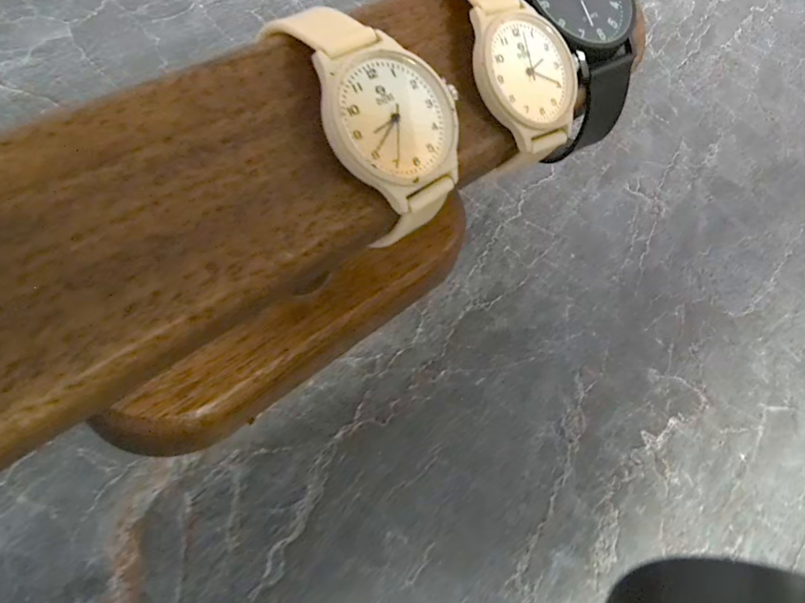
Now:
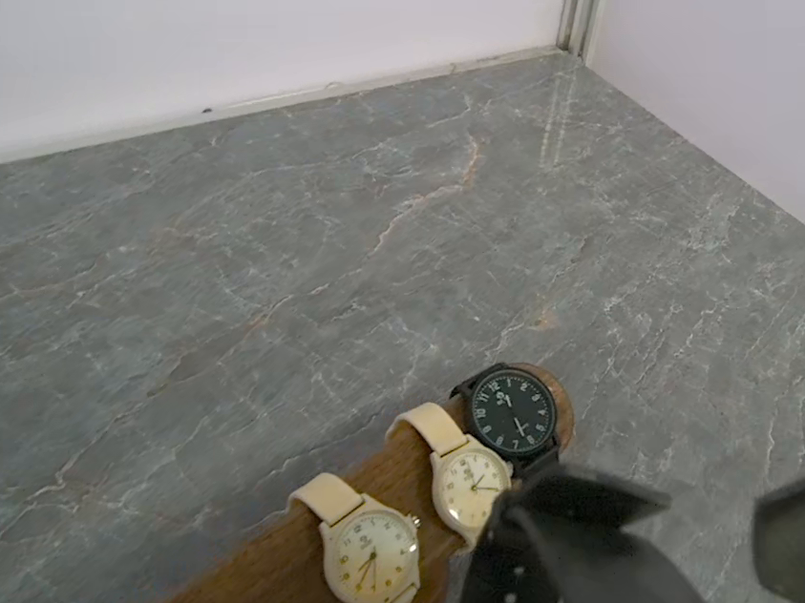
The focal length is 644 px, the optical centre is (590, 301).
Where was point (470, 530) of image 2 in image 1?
[525, 127]
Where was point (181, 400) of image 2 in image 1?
out of view
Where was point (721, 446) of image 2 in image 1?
[771, 151]
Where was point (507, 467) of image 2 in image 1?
[573, 60]
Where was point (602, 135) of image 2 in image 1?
out of view
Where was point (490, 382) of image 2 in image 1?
out of view
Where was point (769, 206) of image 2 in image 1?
out of view
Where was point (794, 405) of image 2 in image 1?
out of view
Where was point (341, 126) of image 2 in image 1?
out of view
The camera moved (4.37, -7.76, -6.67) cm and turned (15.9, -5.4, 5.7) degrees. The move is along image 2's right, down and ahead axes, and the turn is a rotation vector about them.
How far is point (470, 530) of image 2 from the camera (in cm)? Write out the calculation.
Same point in image 1: (525, 127)
Lens distortion: small, but non-square pixels can throw off triangulation
Depth ≈ 25.0 cm
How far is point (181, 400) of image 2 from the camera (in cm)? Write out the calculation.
Same point in image 1: out of view, so can't triangulate
Depth ≈ 34.7 cm
